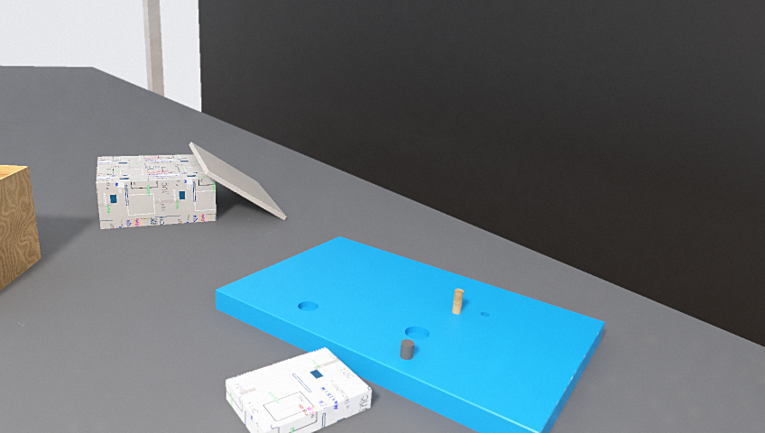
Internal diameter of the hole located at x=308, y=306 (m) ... 0.013
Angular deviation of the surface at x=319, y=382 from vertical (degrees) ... 90
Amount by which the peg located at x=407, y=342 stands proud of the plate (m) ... 0.008
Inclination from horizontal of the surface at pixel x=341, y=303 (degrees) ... 0
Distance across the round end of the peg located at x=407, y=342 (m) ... 0.007
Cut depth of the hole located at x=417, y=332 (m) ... 0.004
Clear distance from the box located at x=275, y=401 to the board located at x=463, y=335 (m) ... 0.004
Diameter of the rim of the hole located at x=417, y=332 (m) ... 0.014
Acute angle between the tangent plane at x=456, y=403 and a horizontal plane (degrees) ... 90
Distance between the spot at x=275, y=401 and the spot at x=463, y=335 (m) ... 0.118
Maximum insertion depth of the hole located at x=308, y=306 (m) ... 0.004
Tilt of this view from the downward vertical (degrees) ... 71
